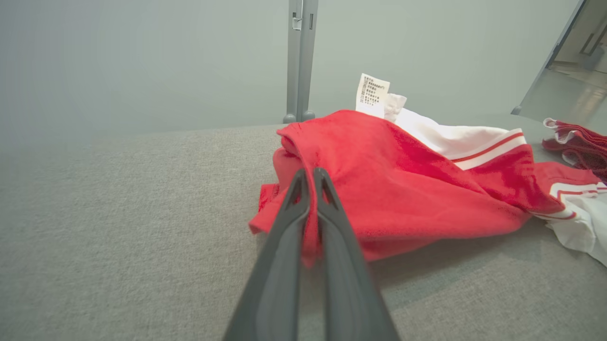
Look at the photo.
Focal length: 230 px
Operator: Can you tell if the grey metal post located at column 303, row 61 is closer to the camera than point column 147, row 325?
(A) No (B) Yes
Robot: A
